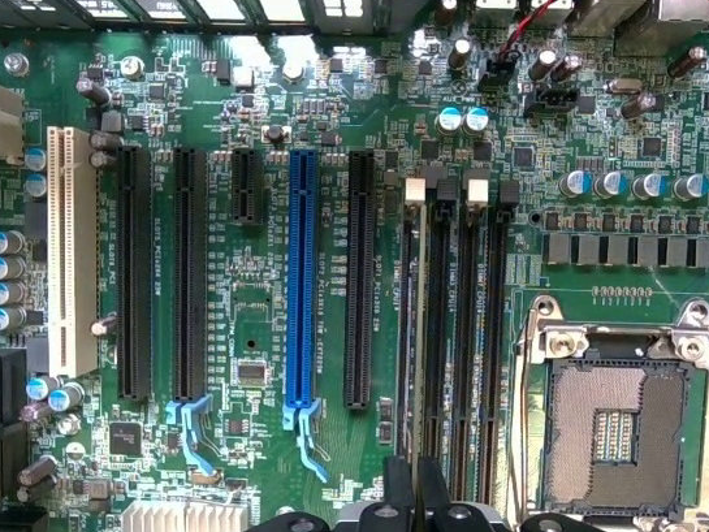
**Along the viewing direction, how far away is the ram near (411, 341)?**
18.8 centimeters

**depth from camera for the open CPU socket near (614, 437)**
18.4 centimeters

**Guess how far the white clip near (414, 190) is from the lens.**
16.8 centimeters

